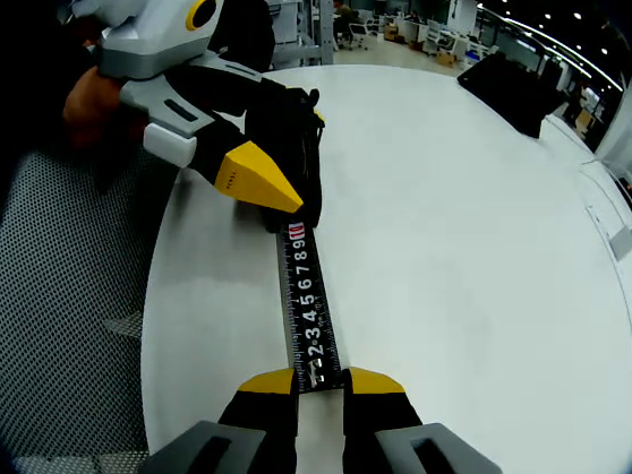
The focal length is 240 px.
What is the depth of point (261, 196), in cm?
12.8
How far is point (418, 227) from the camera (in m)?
0.178
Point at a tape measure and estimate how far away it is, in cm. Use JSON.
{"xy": [317, 369], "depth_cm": 10.5}
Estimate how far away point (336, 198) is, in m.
0.193
